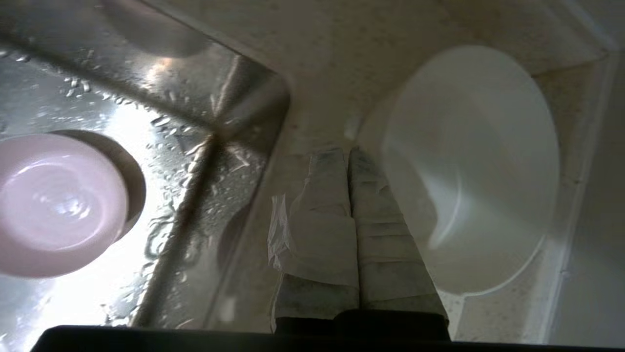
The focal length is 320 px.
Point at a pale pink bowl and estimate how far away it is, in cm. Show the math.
Pixel: (59, 205)
Opposite edges: (65, 136), (65, 274)
Size in pixels = 274 - 136 = 138 px
Real size ≈ 13.2 cm
Depth = focal length · real size / size in pixels = 320 · 13.2 / 138 = 30.6 cm
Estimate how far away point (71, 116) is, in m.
0.304
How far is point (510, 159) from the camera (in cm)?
19.9
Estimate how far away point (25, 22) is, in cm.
27.9
